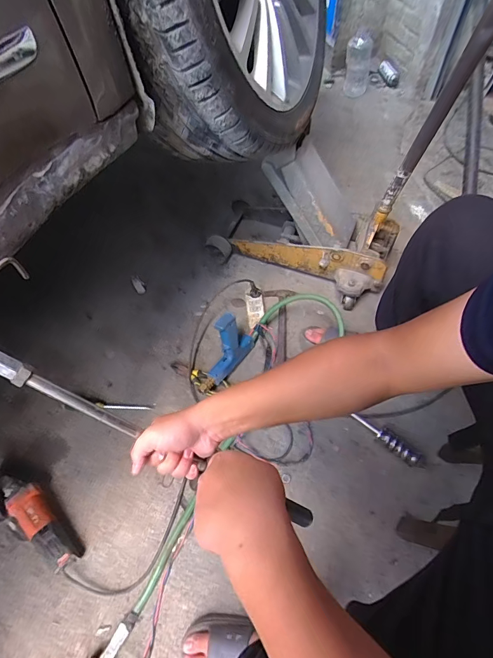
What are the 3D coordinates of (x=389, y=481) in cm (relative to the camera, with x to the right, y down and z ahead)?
(34.3, 36.7, 84.3)

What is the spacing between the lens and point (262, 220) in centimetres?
132.5

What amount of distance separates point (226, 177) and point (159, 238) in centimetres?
34.3

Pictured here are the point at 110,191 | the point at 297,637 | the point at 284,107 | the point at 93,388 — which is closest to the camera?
the point at 297,637

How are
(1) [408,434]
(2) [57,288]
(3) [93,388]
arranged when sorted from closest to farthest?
1. (1) [408,434]
2. (3) [93,388]
3. (2) [57,288]

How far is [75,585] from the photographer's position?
771 mm

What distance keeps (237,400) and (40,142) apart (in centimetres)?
38.7

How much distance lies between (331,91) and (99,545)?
7.279 feet

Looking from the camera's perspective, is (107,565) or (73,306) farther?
(73,306)

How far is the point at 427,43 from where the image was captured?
1539mm

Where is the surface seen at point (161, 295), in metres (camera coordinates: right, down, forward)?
(-0.287, -0.112, 1.195)

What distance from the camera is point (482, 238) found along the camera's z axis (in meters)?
0.56

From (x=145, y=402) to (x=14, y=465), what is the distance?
359 mm

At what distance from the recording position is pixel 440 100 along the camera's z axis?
738mm

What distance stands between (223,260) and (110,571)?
3.062 ft

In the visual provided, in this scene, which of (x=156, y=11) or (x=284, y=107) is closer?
(x=156, y=11)

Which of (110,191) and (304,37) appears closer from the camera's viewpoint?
(304,37)

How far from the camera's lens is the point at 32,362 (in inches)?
40.87

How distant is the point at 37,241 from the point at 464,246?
3.746 ft

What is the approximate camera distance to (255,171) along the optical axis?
131.8cm

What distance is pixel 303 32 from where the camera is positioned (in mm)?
809

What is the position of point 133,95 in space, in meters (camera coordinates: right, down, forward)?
(-0.160, -0.330, 0.508)

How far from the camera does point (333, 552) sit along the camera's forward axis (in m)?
0.78
